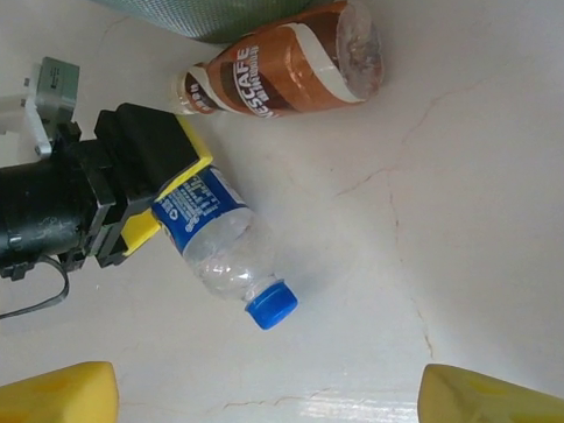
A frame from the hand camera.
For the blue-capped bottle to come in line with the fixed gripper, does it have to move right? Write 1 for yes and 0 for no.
1
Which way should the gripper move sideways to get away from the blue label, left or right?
right
